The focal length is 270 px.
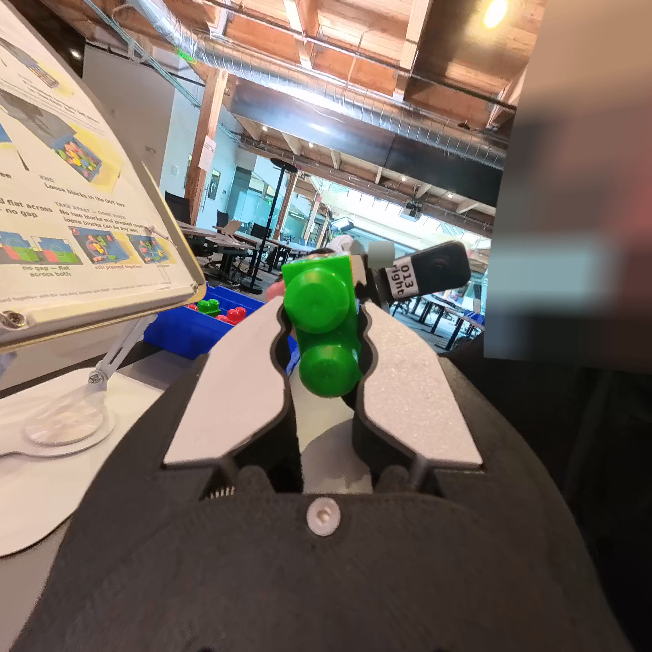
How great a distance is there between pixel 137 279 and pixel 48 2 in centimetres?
737.1

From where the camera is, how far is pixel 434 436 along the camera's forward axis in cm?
6.7

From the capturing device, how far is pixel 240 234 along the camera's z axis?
13.779ft

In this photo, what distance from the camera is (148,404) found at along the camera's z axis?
0.375 metres

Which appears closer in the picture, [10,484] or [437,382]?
[437,382]

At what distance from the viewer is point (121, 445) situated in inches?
2.54

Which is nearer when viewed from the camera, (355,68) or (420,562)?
(420,562)

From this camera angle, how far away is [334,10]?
9.900 ft

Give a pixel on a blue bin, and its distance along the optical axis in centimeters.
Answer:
(183, 331), 49.7 centimeters

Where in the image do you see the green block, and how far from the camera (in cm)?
(319,317), 11.2 cm

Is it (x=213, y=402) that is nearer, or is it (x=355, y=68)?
(x=213, y=402)

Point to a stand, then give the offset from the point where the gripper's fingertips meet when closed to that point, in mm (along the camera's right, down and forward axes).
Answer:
(88,211), offset (-231, -101, 123)

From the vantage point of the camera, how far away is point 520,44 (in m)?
2.665

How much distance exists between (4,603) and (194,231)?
297.1cm

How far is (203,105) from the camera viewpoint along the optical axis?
3709mm

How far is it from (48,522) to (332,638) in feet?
1.028

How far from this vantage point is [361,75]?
3508 mm

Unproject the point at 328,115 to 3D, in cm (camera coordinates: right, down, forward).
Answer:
(4.1, -298.4, 388.0)

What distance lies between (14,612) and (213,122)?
16.112 feet

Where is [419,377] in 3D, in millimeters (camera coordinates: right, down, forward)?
(29, 16, 83)
